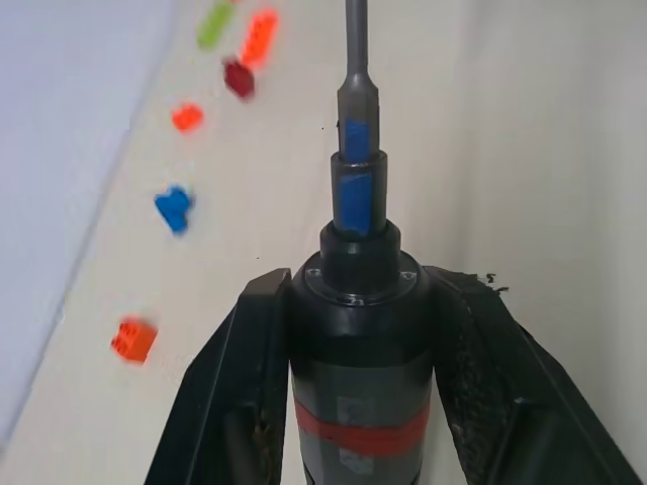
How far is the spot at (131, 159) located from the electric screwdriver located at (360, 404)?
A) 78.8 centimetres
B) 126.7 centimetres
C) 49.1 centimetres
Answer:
C)
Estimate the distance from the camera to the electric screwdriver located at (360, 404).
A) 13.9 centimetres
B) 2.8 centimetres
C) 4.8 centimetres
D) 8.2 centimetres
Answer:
D)
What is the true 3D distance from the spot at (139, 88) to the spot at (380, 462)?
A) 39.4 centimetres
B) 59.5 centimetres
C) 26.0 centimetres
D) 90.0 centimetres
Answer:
B)
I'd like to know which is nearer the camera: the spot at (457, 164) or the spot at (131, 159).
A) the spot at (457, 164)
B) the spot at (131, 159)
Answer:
A)
